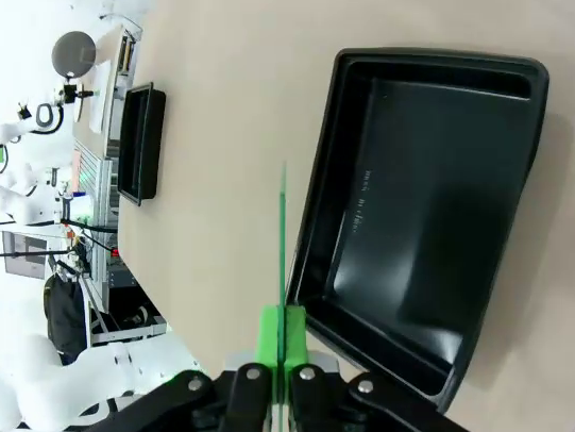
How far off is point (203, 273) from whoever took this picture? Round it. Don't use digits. forty-five centimetres
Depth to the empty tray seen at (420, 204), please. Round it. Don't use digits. twenty-three centimetres
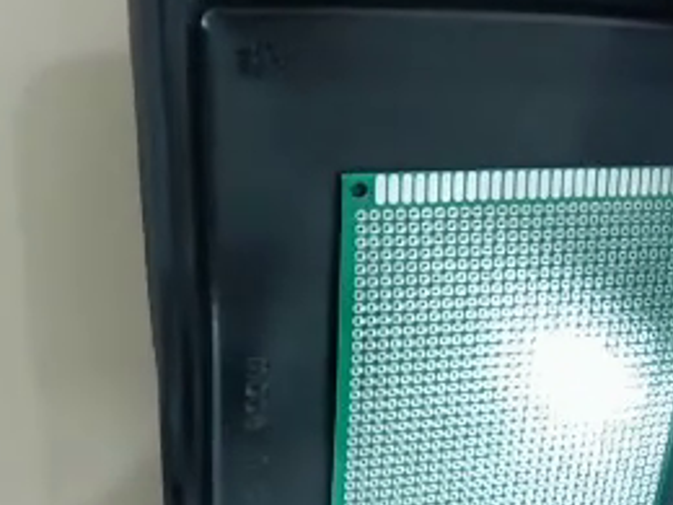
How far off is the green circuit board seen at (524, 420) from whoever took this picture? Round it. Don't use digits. nineteen centimetres
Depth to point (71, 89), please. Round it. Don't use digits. fifteen centimetres
